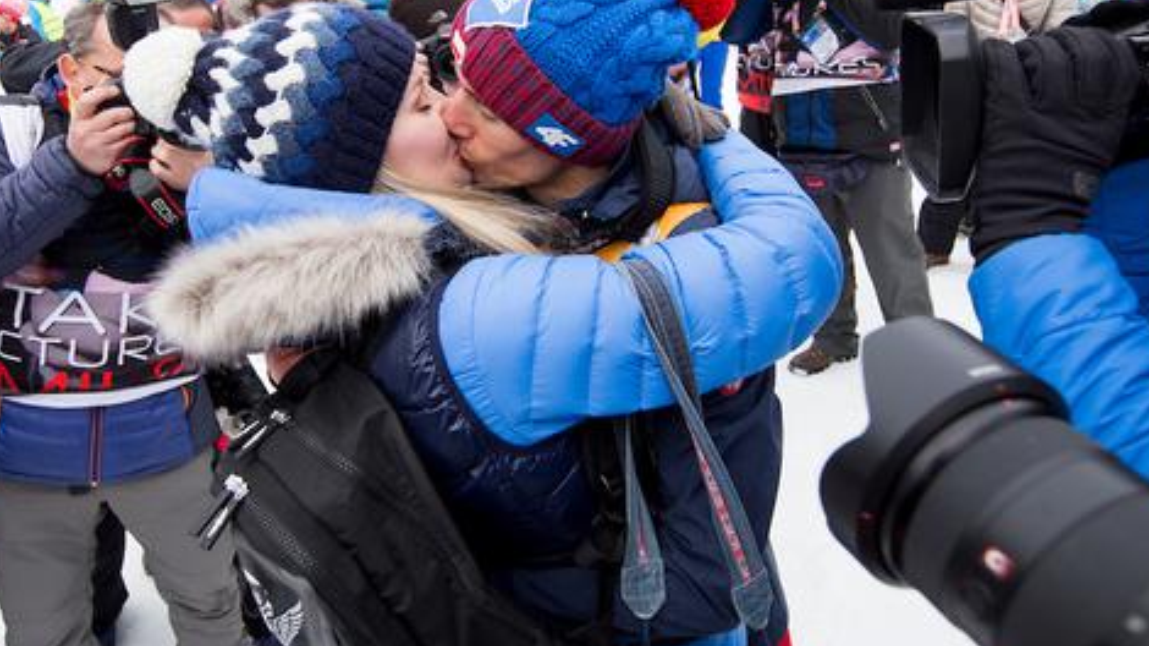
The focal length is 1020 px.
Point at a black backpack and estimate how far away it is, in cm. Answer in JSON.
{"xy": [404, 598], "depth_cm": 82.1}
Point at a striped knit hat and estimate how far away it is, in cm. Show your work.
Pixel: (282, 94)
Opposite edges: (123, 84), (402, 99)
Size in pixels = sqrt((402 - 123)^2 + (99 - 84)^2) = 279 px
Actual size: about 27.9 cm
Depth = focal length * actual size / size in pixels = 1020 * 27.9 / 279 = 102.0 cm
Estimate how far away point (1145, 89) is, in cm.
78.8
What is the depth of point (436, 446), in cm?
84.7
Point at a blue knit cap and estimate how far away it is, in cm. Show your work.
Pixel: (573, 47)
Opposite edges: (458, 69), (695, 23)
Size in pixels = sqrt((695 - 458)^2 + (69 - 23)^2) = 241 px
Actual size: about 23.2 cm
Depth = focal length * actual size / size in pixels = 1020 * 23.2 / 241 = 98.2 cm
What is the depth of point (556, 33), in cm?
97.3
